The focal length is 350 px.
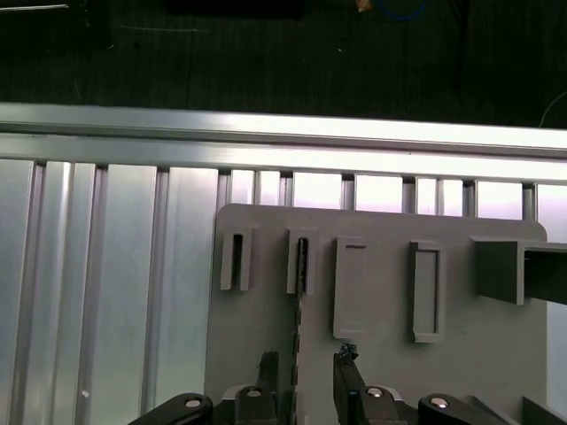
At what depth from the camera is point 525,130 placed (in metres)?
0.228

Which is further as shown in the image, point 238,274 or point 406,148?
point 406,148

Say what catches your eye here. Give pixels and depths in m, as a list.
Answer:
- grey holder plate [256,336]: 0.212 m

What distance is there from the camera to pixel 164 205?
0.730ft

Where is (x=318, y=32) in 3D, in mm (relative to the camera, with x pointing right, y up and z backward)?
(111, 567, -1068)

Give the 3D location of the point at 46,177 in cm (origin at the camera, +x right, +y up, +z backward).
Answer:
(-15.0, 2.5, -22.1)

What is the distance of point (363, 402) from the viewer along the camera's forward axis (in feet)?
0.352

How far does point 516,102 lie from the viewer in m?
1.078

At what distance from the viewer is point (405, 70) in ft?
3.500

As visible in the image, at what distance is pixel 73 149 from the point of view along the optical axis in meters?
0.222

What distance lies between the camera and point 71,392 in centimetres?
21.4

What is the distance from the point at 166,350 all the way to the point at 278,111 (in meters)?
0.922

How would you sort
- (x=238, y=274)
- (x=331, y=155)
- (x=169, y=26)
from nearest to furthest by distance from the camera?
(x=238, y=274) < (x=331, y=155) < (x=169, y=26)

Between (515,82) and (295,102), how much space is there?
692 millimetres

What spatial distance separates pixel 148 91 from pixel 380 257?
102.9 cm

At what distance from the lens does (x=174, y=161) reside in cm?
22.3

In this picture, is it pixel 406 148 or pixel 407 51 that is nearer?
pixel 406 148

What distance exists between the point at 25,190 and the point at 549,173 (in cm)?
33.8
